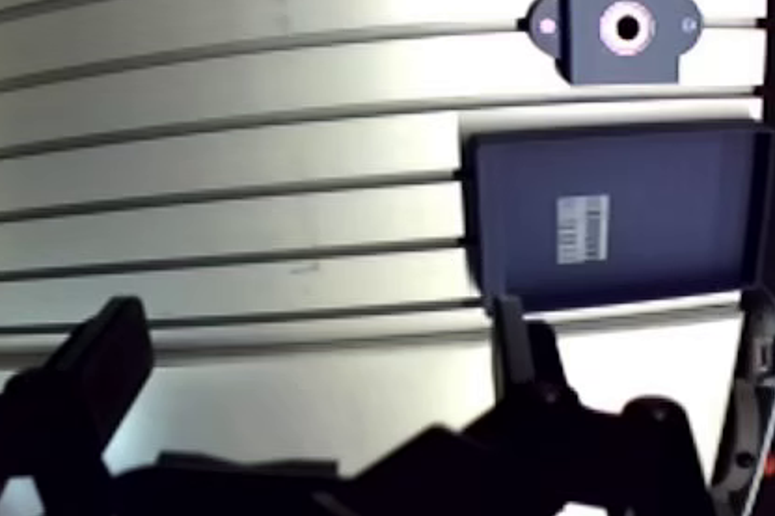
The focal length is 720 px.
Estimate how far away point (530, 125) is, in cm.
47.2
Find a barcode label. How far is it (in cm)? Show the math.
Pixel: (584, 211)
Endpoints: (557, 230), (608, 230)
Size in pixels = 608 − 557 = 51 px
True size ≈ 3.7 cm
Depth = focal length × true size / size in pixels = 720 × 3.7 / 51 = 52.2 cm
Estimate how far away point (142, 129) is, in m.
0.458
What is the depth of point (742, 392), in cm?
57.1
